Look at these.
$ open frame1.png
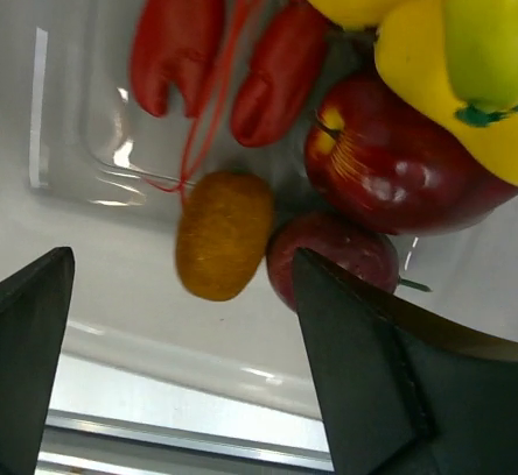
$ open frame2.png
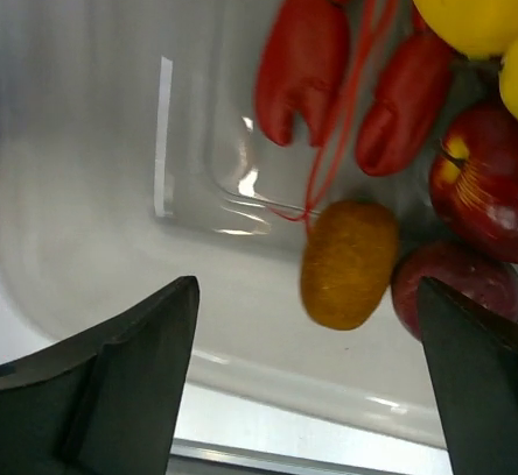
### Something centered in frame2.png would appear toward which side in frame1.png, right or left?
left

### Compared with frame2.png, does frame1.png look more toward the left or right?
right

